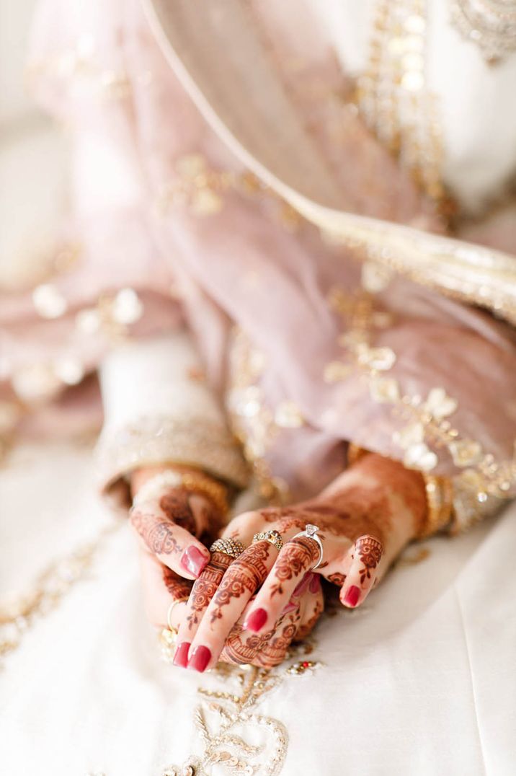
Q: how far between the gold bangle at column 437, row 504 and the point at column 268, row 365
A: 6.5 inches.
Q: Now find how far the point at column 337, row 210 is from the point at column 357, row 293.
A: 2.5 inches.
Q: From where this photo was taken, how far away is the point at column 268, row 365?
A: 32.1 inches.
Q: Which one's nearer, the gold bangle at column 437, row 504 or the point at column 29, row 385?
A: The gold bangle at column 437, row 504.
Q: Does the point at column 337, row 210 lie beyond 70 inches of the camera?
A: No.
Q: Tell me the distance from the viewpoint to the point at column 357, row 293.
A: 32.4 inches.
